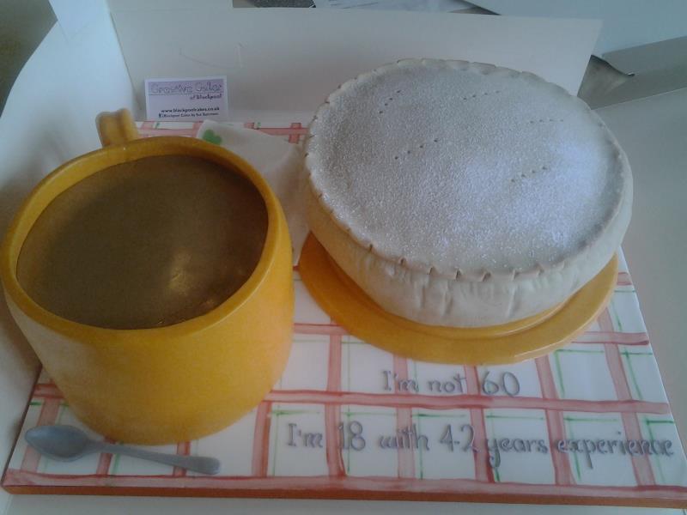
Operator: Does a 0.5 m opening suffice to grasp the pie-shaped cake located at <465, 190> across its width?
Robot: yes
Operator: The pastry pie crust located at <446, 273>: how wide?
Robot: 0.224 m
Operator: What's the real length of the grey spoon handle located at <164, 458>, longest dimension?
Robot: 0.090 m
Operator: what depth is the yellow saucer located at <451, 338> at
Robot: 0.711 m
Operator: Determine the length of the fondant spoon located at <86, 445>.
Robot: 0.140 m
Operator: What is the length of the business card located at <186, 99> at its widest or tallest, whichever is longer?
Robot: 0.081 m
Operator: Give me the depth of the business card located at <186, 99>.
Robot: 0.906 m
